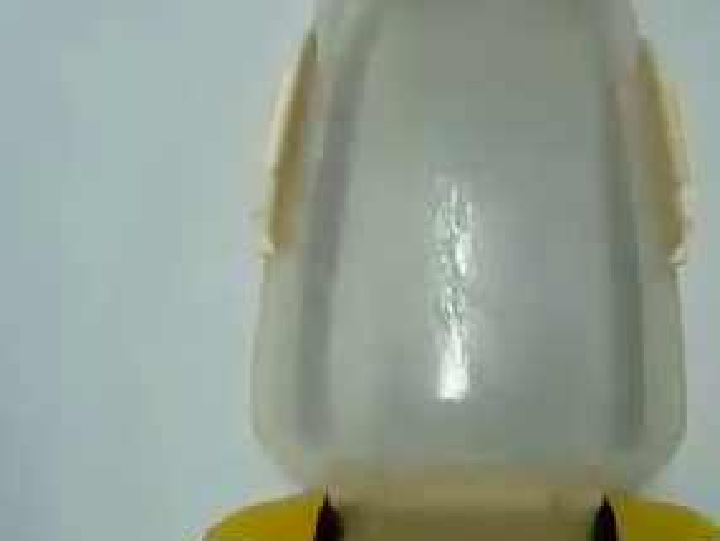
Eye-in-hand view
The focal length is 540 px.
Distance of the point at (519, 188) from the lens? Answer in a sentence.
Answer:
The point at (519, 188) is at a depth of 14.2 cm.
Distance of the point at (612, 89) from the lens? Answer in a sentence.
Answer:
The point at (612, 89) is at a depth of 14.6 cm.
Distance of the point at (546, 350) from the lens? Answer in a sentence.
Answer:
The point at (546, 350) is at a depth of 12.9 cm.
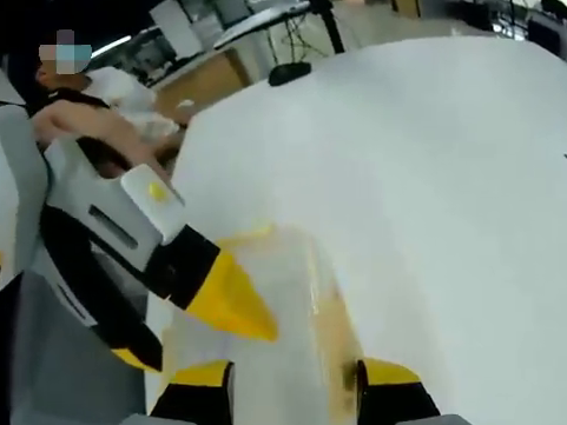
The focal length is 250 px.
Distance of the container at (277, 366) from the lens? Answer in a sentence.
Answer:
The container at (277, 366) is at a depth of 17.2 cm.
Distance of the point at (140, 112) from the lens? Answer in a sentence.
Answer:
The point at (140, 112) is at a depth of 77.3 cm.
Distance of the point at (455, 380) from the lens? Answer in a sentence.
Answer:
The point at (455, 380) is at a depth of 11.2 cm.
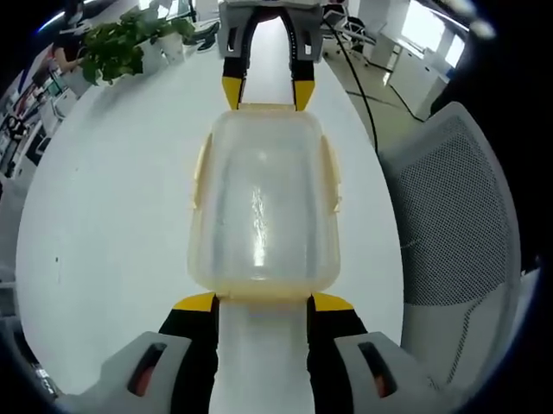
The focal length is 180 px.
Distance of the point at (423, 210) from the lens? Answer in a sentence.
Answer:
The point at (423, 210) is at a depth of 20.2 cm.
Distance of the point at (363, 314) from the lens? Answer in a sentence.
Answer:
The point at (363, 314) is at a depth of 16.4 cm.
Distance of the point at (343, 292) from the lens? Answer in a sentence.
Answer:
The point at (343, 292) is at a depth of 17.4 cm.
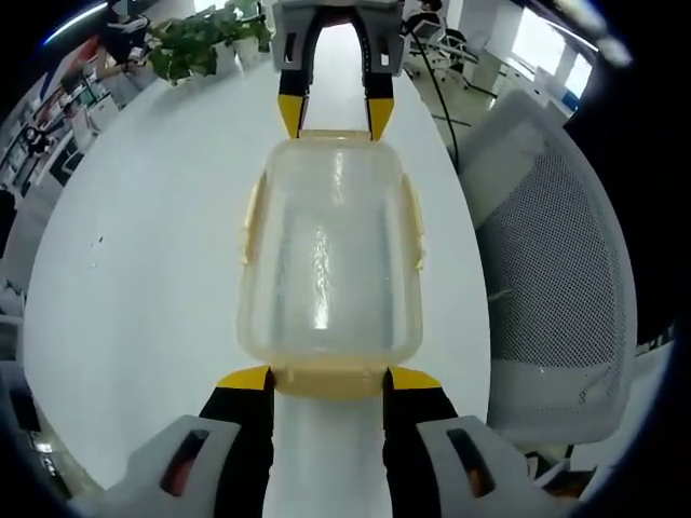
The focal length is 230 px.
Distance of the yellow end latch at (329, 380) from the lens? Answer in a sentence.
Answer:
The yellow end latch at (329, 380) is at a depth of 10.8 cm.
Distance of the point at (299, 135) from the lens? Answer in a sentence.
Answer:
The point at (299, 135) is at a depth of 17.2 cm.
Distance of the point at (342, 191) from the lens? Answer in a sentence.
Answer:
The point at (342, 191) is at a depth of 21.2 cm.
